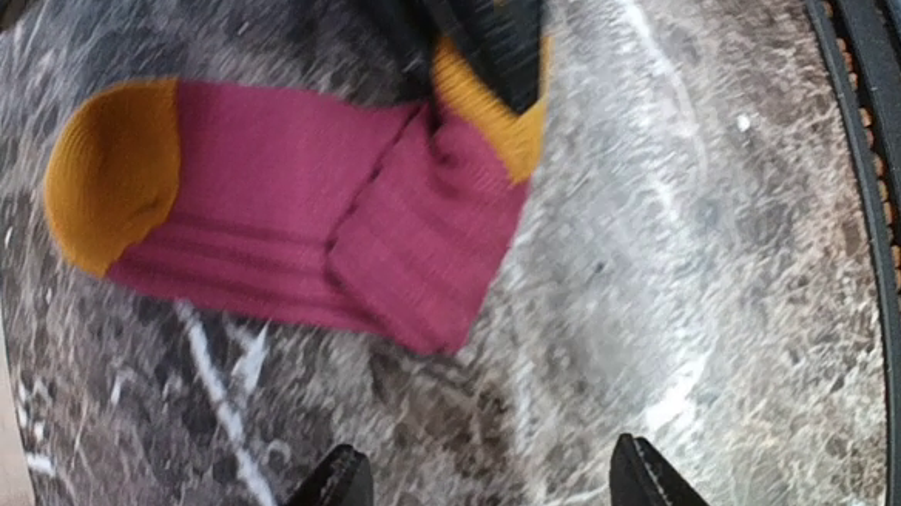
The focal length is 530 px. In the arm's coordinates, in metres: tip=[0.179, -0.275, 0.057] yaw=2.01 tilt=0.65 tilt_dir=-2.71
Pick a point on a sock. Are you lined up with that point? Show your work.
Sock: at (296, 207)
Where the gripper would land if it went straight down: (493, 419)
Offset right in the picture ~ -0.054 m
Offset up in the picture ~ 0.060 m
Picture right, in the arm's axes = (cos(yaw), sin(yaw)) = (cos(2.01), sin(2.01)) = (-0.425, 0.905)
Picture up, in the arm's axes = (-sin(yaw), cos(yaw)) = (-0.905, -0.425)
Move = offset right * picture right + offset up * picture up = -0.054 * (-0.425, 0.905) + 0.060 * (-0.905, -0.425) = (-0.031, -0.074) m
Goal = tip + move = (0.179, -0.275) + (-0.031, -0.074) = (0.148, -0.349) m
Length of the move = sqrt((-0.031)**2 + (-0.074)**2) = 0.080 m
Lined up (within 0.02 m)? 0.080 >= 0.02, so no
